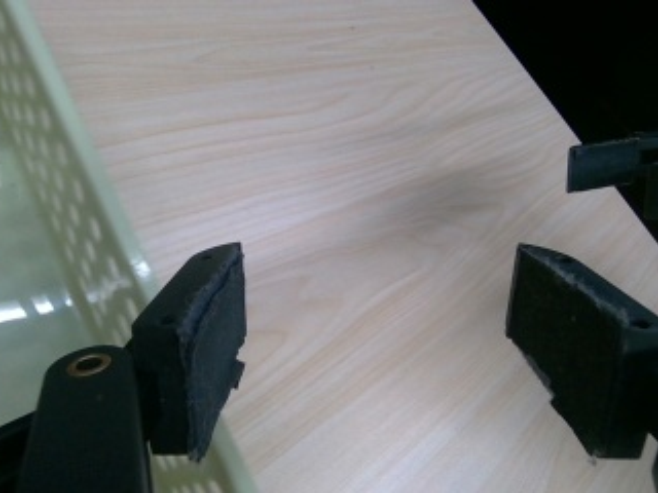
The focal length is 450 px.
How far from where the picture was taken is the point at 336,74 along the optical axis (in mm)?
352

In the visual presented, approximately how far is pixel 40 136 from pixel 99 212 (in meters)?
0.054

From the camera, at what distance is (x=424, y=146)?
36.4cm

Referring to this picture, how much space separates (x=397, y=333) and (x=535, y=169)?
260mm

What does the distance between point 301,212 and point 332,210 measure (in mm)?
23

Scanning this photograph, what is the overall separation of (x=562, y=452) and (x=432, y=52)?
1.191ft

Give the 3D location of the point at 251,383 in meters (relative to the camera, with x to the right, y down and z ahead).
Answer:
(-0.037, 0.066, 0.218)

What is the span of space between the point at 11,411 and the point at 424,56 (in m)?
0.414

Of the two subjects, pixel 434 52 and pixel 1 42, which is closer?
pixel 1 42

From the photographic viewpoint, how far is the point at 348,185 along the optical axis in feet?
1.000

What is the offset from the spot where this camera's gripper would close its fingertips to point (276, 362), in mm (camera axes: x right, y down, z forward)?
(-39, 52, 114)

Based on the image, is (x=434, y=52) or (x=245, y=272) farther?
(x=434, y=52)

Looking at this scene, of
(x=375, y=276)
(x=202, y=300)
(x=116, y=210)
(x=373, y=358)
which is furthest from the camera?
(x=375, y=276)

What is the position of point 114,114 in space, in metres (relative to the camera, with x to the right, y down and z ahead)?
(-0.119, -0.073, 0.248)

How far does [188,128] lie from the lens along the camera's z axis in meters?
0.266

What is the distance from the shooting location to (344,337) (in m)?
0.252

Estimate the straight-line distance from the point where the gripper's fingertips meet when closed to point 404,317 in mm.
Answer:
172

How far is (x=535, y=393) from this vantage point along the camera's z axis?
11.73 inches

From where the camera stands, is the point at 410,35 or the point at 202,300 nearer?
the point at 202,300

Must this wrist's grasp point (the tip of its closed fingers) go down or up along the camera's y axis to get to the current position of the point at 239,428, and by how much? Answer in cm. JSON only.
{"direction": "down", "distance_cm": 7.6}

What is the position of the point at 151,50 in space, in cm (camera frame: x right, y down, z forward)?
(-11.0, -12.2, 27.9)

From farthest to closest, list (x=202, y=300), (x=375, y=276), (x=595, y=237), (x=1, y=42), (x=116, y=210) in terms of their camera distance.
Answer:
1. (x=595, y=237)
2. (x=375, y=276)
3. (x=1, y=42)
4. (x=116, y=210)
5. (x=202, y=300)

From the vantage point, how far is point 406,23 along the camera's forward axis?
1.434 ft

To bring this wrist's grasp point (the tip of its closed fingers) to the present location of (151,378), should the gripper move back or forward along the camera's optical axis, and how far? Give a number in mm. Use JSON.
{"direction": "back", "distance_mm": 45}

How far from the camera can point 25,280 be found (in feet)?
0.631

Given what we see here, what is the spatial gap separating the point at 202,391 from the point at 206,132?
0.736ft

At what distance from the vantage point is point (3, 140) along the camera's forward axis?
0.210m
